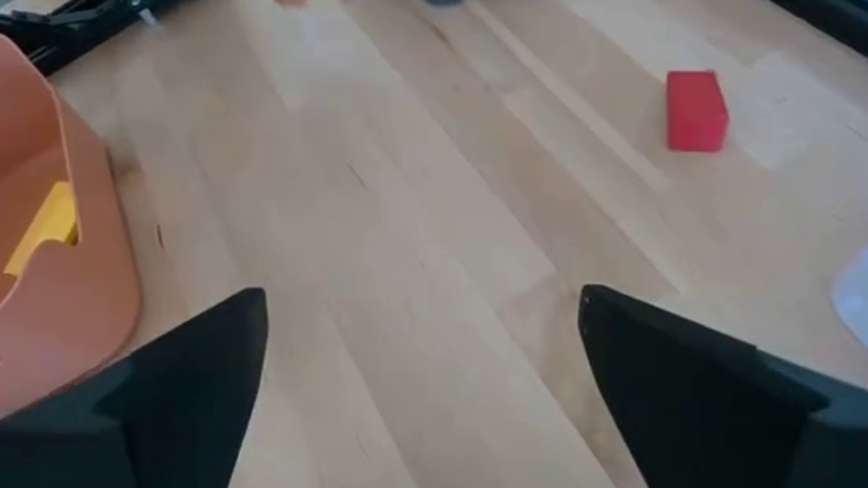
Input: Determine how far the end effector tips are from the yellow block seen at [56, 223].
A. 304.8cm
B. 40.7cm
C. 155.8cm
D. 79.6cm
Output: B.
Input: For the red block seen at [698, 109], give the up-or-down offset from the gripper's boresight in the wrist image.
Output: 1.1cm up.
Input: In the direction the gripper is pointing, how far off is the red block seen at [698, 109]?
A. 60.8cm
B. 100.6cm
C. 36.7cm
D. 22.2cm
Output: D.
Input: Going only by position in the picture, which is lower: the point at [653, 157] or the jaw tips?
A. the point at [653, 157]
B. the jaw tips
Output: B.
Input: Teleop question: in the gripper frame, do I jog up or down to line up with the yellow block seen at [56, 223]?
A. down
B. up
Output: A.
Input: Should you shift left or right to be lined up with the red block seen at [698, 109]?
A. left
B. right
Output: B.
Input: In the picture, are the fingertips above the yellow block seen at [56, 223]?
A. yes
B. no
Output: B.
